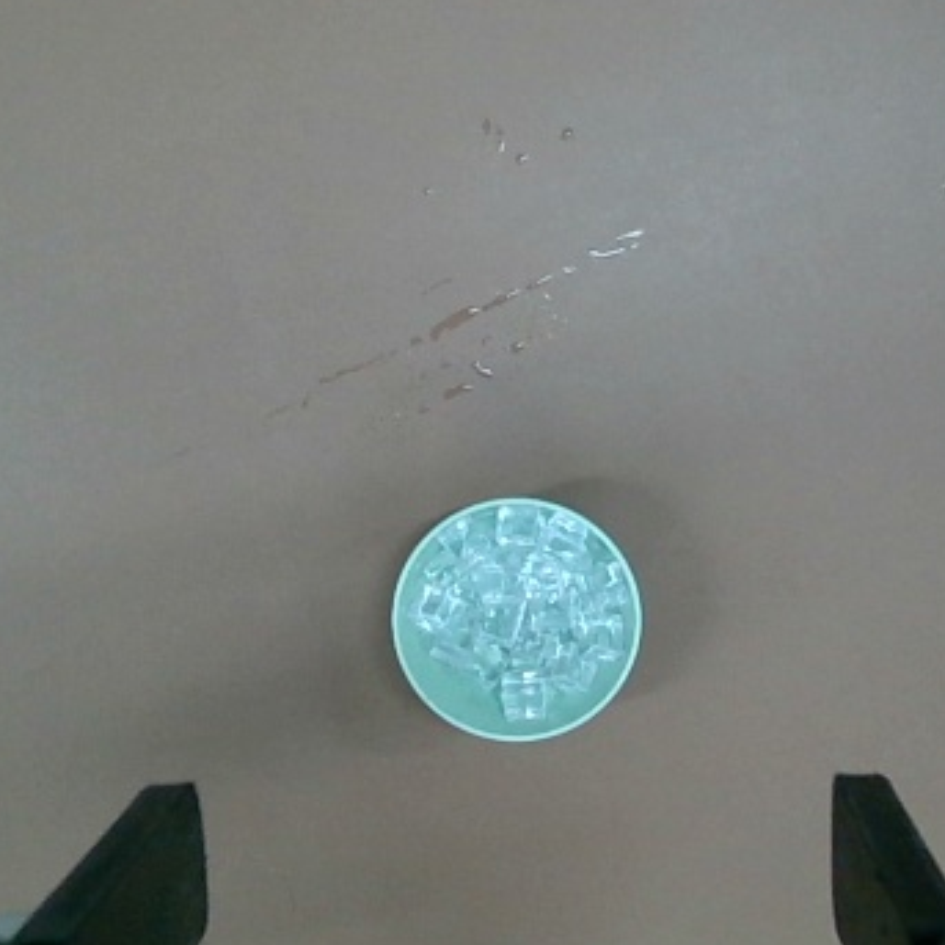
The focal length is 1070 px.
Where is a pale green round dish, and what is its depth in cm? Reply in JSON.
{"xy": [469, 701], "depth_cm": 58.9}
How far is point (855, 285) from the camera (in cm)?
61.8
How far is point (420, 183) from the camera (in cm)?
60.9
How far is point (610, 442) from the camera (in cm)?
62.3
